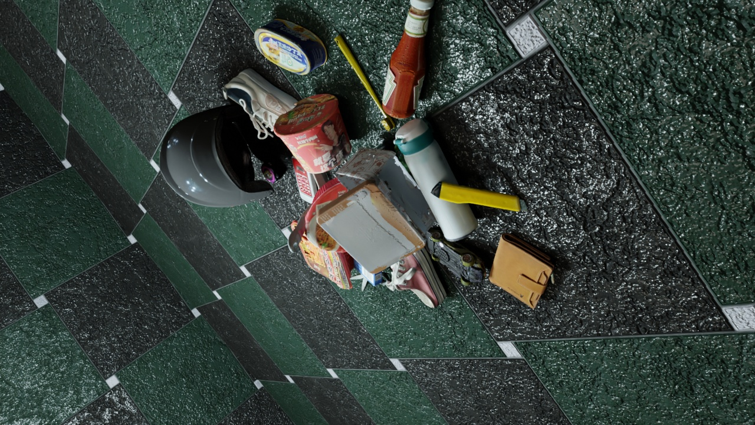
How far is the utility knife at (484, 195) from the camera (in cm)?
91.2
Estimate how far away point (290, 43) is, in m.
0.996
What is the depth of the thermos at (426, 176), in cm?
95.5
